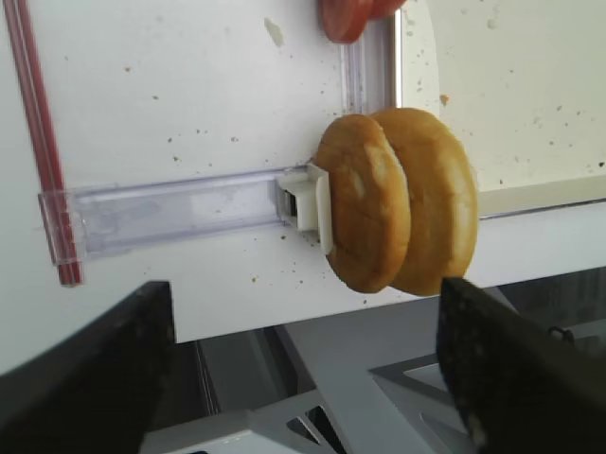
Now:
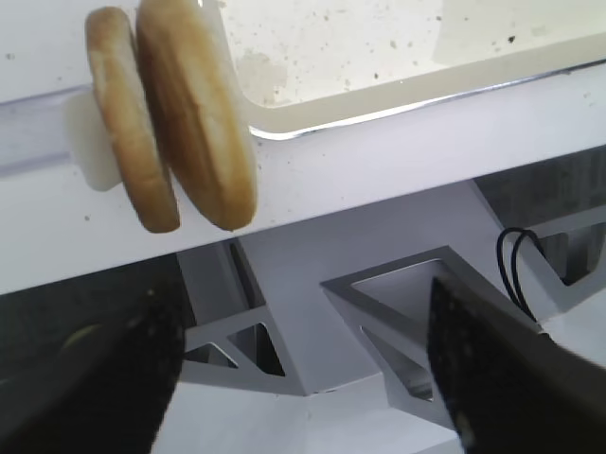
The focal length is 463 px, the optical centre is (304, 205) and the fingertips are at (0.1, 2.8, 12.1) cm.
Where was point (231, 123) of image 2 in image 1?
[475, 210]
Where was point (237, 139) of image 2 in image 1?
[475, 222]
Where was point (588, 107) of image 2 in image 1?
out of view
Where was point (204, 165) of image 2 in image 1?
[430, 239]
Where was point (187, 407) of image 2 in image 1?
out of view
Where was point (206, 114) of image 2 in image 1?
[459, 201]
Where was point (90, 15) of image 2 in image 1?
[350, 119]
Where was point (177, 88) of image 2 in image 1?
[419, 179]
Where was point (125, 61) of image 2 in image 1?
[393, 156]
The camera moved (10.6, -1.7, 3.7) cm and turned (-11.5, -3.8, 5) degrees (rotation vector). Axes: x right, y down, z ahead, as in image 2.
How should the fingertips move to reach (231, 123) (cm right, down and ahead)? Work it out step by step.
Match in image 1: (475, 210)
Lens distortion: small
With the camera's turn undone = (475, 210) rotated by (11.5, 3.8, -5) degrees = (511, 98)
Parallax in x = 511 - 231 = 280 px
Pixels from centre = 511 - 304 = 207 px
Depth = (focal length × move right - pixels from centre × move ahead) / parallax = (463 × 10.6 - 207 × 3.7) / 280 = (4907.8 - 765.9) / 280 = 4141.9 / 280 = 14.8 cm
Right of the camera = (x - centre x) × depth / focal length = (231 - 304) × 14.8 / 463 = -2.3 cm
Down from the camera = (y - centre y) × depth / focal length = (123 - 205) × 14.8 / 463 = -2.6 cm
Offset = (right, down, depth) - fingertips = (-2.3, -2.6, 14.8) - (0.1, 2.8, 12.1) = (-2.4, -5.4, 2.7) cm
Between the fingers? no
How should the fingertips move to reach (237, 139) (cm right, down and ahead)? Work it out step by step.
Match in image 1: (475, 222)
Lens distortion: small
With the camera's turn undone = (475, 222) rotated by (11.5, 3.8, -5) degrees = (511, 110)
Parallax in x = 511 - 237 = 274 px
Pixels from centre = 511 - 304 = 207 px
Depth = (focal length × move right - pixels from centre × move ahead) / parallax = (463 × 10.6 - 207 × 3.7) / 274 = (4907.8 - 765.9) / 274 = 4141.9 / 274 = 15.1 cm
Right of the camera = (x - centre x) × depth / focal length = (237 - 304) × 15.1 / 463 = -2.2 cm
Down from the camera = (y - centre y) × depth / focal length = (139 - 205) × 15.1 / 463 = -2.2 cm
Offset = (right, down, depth) - fingertips = (-2.2, -2.2, 15.1) - (0.1, 2.8, 12.1) = (-2.3, -5.0, 3.0) cm
Between the fingers? no
